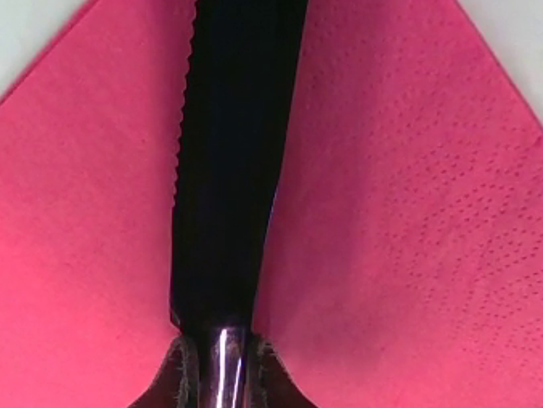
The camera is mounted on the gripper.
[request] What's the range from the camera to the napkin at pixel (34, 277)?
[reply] 5.9 inches.
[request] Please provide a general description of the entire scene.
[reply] A black knife extends from the gripper at the bottom of the view to the top edge. Beneath it lies a pink napkin, with a pale surface visible in the upper corners.
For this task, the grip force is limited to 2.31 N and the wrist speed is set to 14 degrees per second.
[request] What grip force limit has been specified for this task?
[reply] 2.31 N
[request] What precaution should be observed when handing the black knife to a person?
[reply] Keep the blade's edge away from them.
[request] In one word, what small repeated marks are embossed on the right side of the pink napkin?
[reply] Dots
